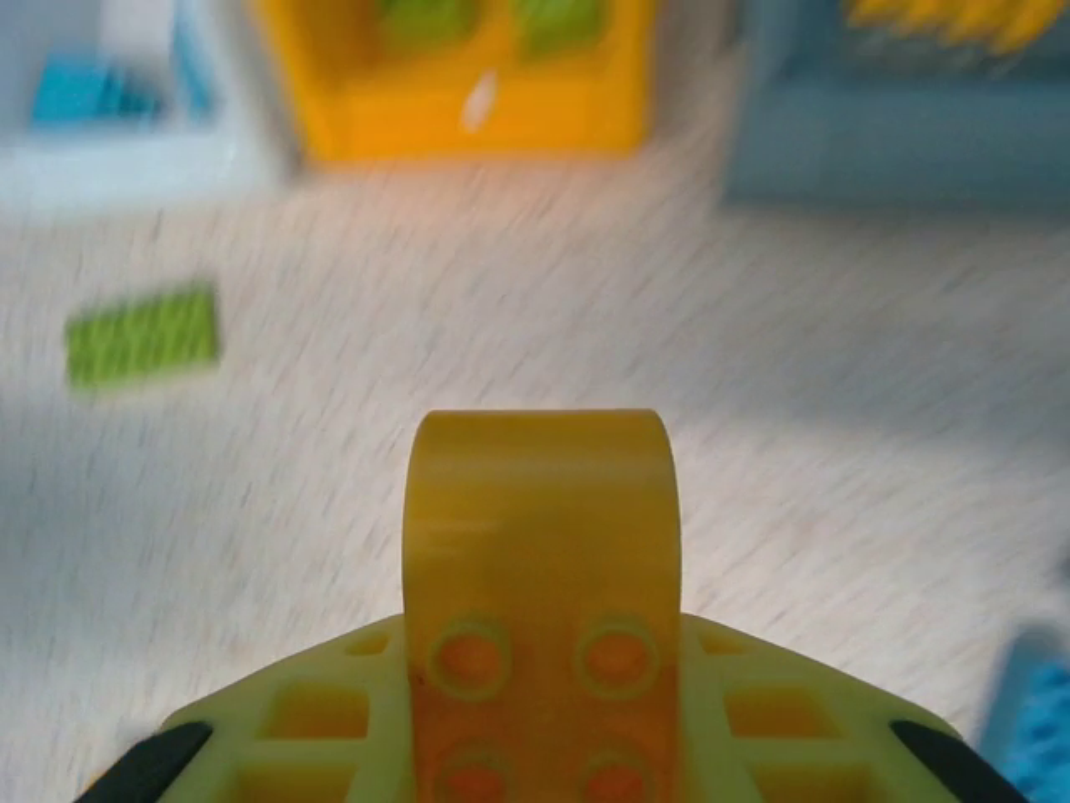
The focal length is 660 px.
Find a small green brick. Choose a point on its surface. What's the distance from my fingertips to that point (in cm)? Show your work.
Where the fingertips would meet: pixel (547, 651), depth ≈ 9.3 cm
Small green brick: pixel (157, 335), depth ≈ 26.1 cm
Ahead = object depth - fingertip depth = 26.1 - 9.3 = 16.8 cm
Right of the fingertips ≈ -15.4 cm
Down from the fingertips ≈ -6.4 cm
Distance = sqrt(ahead^2 + right^2 + down^2) = sqrt(16.8^2 + (-15.4)^2 + (-6.4)^2) = 23.7 cm
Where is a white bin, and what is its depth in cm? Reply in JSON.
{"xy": [91, 168], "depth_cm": 24.1}
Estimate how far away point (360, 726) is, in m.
0.069
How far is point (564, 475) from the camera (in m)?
0.078
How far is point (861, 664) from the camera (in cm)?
21.5
